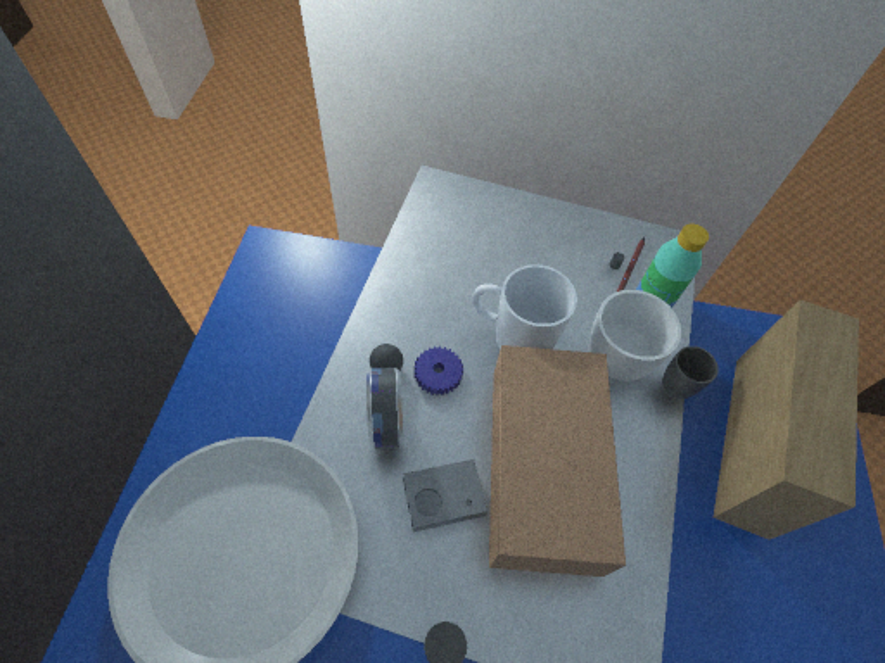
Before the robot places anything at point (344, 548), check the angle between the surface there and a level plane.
44°
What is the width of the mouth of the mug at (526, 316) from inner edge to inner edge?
7.7 cm
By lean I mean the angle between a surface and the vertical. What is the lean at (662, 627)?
87°
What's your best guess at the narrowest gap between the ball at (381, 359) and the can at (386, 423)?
1.1 cm
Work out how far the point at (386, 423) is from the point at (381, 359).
9.8 cm
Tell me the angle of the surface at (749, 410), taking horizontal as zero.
90°
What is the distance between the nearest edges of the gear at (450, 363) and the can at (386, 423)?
2.5 cm
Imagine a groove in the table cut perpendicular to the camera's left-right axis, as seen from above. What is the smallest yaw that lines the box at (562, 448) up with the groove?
0°
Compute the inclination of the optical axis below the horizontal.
59°
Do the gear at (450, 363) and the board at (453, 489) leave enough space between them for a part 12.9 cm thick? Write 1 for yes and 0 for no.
0
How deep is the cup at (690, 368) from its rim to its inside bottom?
4.7 cm
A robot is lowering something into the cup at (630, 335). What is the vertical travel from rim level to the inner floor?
6.2 cm
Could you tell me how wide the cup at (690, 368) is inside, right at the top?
4.4 cm
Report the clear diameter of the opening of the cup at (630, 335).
8.7 cm
